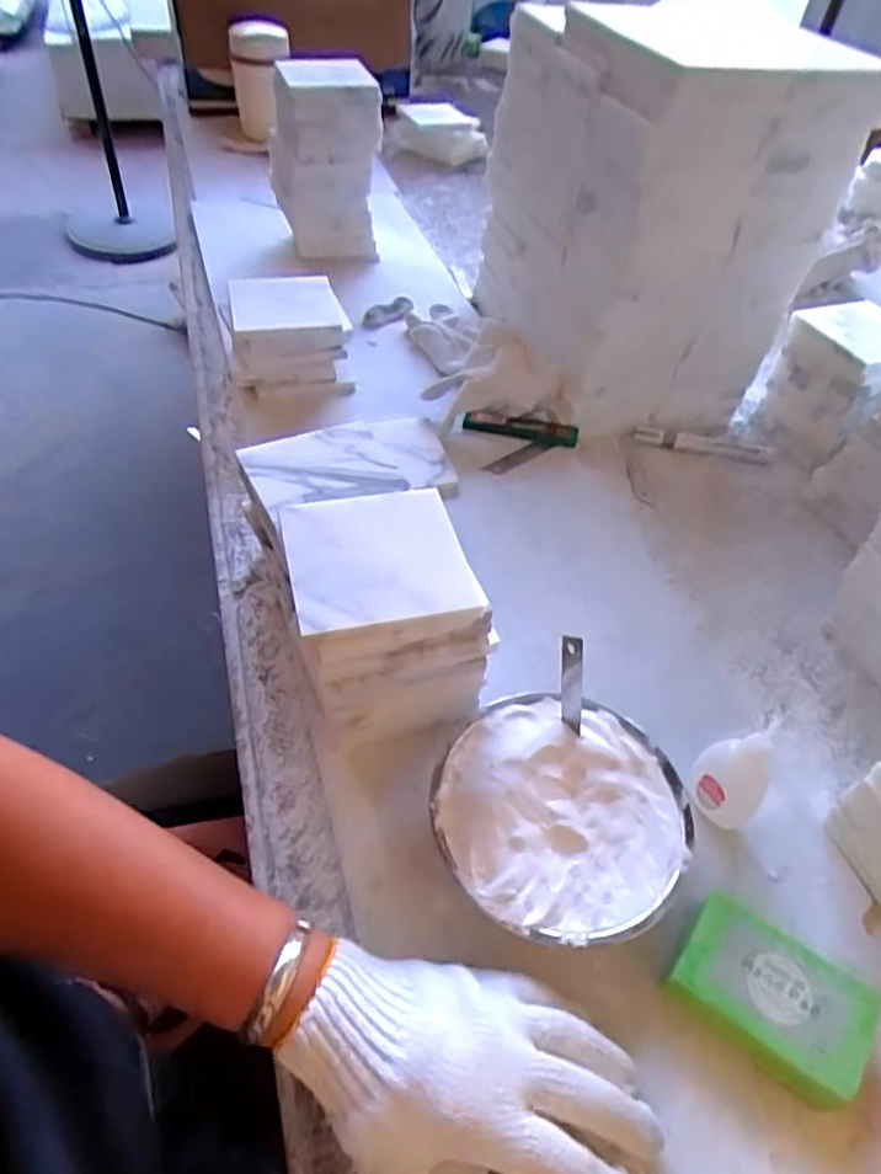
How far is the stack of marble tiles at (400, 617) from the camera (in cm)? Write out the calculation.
Edges: (364, 496), (410, 731)
Real size ≈ 15.1 cm
Size in pixels = √((410 - 364)² + (731 - 496)²) = 239 px
Focal length ≈ 720 px
Distance = focal length × real size / size in pixels = 720 × 15.1 / 239 = 45.5 cm
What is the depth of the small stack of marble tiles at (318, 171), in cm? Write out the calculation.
Edges: (327, 57), (322, 259)
Real size ≈ 24.6 cm
Size in pixels = √((327 - 322)² + (259 - 57)²) = 202 px
Distance = focal length × real size / size in pixels = 720 × 24.6 / 202 = 87.7 cm
